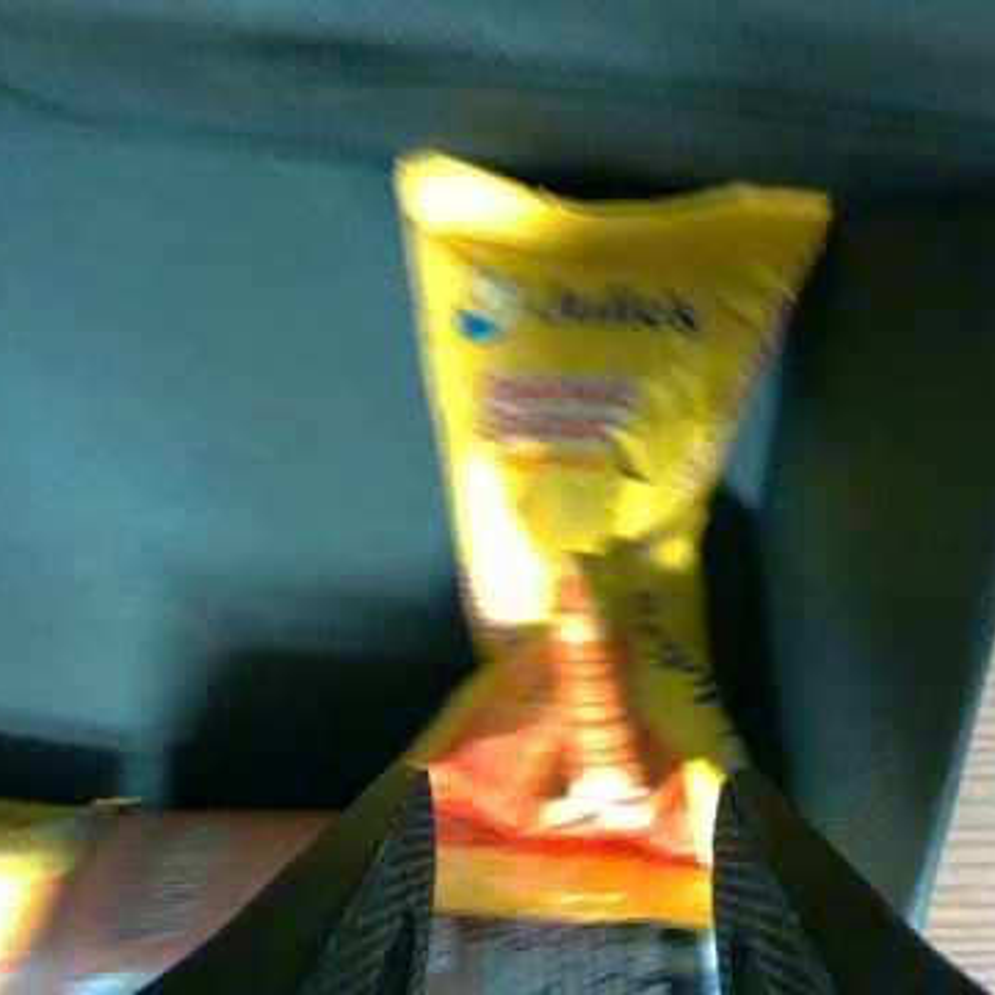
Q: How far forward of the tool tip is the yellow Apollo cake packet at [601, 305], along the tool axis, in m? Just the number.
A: 0.054
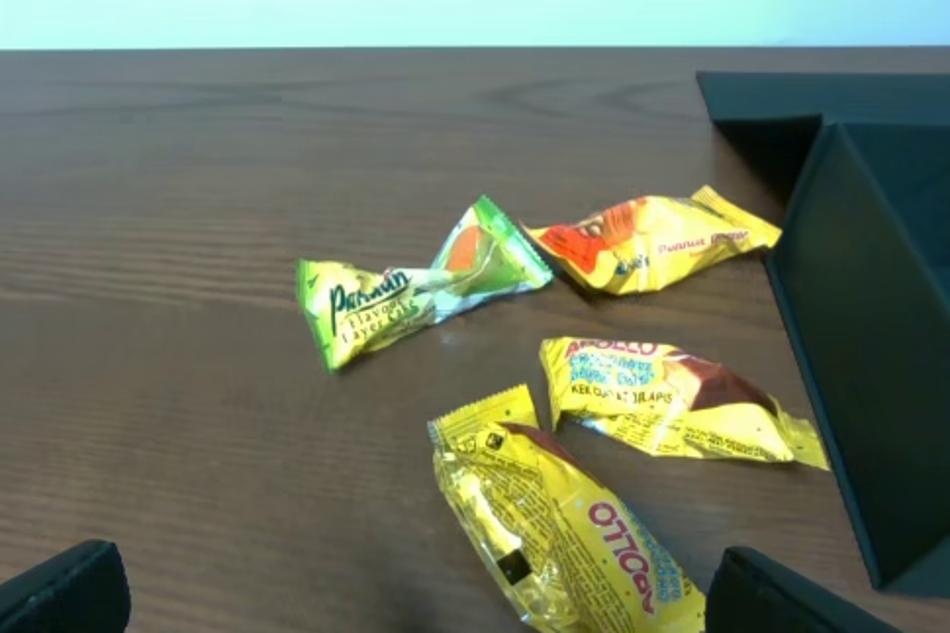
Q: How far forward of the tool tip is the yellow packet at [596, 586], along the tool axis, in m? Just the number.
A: 0.076
